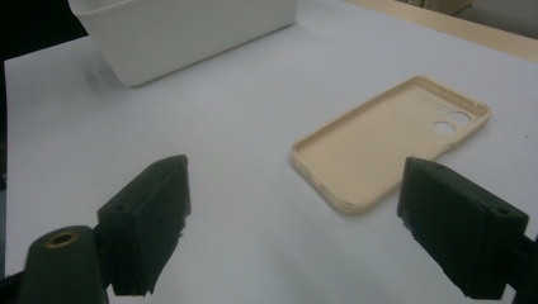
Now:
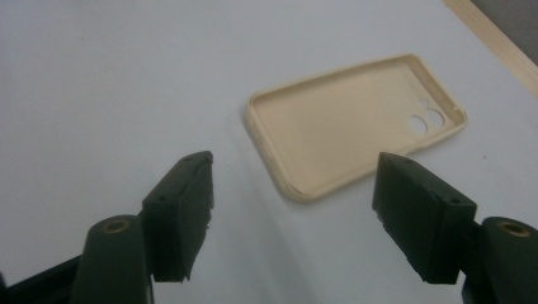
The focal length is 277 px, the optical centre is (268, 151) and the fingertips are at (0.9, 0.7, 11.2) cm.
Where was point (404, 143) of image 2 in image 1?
[435, 146]
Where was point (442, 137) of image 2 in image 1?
[470, 130]
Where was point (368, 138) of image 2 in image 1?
[400, 151]
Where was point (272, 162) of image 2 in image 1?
[322, 189]
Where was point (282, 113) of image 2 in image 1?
[321, 151]
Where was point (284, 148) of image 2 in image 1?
[330, 176]
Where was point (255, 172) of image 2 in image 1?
[312, 201]
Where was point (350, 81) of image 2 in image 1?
[371, 112]
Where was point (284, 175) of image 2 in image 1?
[335, 194]
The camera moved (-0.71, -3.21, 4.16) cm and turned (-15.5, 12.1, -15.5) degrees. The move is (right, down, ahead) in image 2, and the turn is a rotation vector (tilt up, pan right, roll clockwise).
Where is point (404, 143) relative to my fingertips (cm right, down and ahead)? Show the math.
In image 1: (435, 146)
Lens distortion: small
With the camera's turn undone = (435, 146) rotated by (15.5, -12.1, 15.5) degrees = (372, 109)
Parallax in y = 109 - 143 = -34 px
Pixels from centre = 109 - 151 = -42 px
Depth = (focal length * move down - pixels from centre * move ahead) / parallax = (277 * (-3.21) - (-42) * 4.16) / (-34) = (-889.17 - (-174.72)) / (-34) = -714.45 / (-34) = 21.0 cm
Right of the camera = (x - centre x) * depth / focal length = (404 - 268) * 21.0 / 277 = 10.3 cm
Down from the camera = (y - centre y) * depth / focal length = (143 - 151) * 21.0 / 277 = -0.6 cm
From the fingertips = (right, down, depth) - fingertips = (10.3, -0.6, 21.0) - (0.9, 0.7, 11.2) = (9.4, -1.3, 9.8) cm
Is that point where the fingertips would close? no
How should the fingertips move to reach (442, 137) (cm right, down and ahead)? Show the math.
In image 1: (470, 130)
Lens distortion: small
With the camera's turn undone = (470, 130) rotated by (15.5, -12.1, 15.5) degrees = (404, 103)
Parallax in x = 404 - 442 = -38 px
Pixels from centre = 404 - 268 = 136 px
Depth = (focal length * move right - pixels from centre * move ahead) / parallax = (277 * (-0.71) - 136 * 4.16) / (-38) = (-196.67 - 565.76) / (-38) = -762.43 / (-38) = 20.1 cm
Right of the camera = (x - centre x) * depth / focal length = (442 - 268) * 20.1 / 277 = 12.6 cm
Down from the camera = (y - centre y) * depth / focal length = (137 - 151) * 20.1 / 277 = -1.0 cm
From the fingertips = (right, down, depth) - fingertips = (12.6, -1.0, 20.1) - (0.9, 0.7, 11.2) = (11.7, -1.7, 8.9) cm
Is that point where the fingertips would close? no
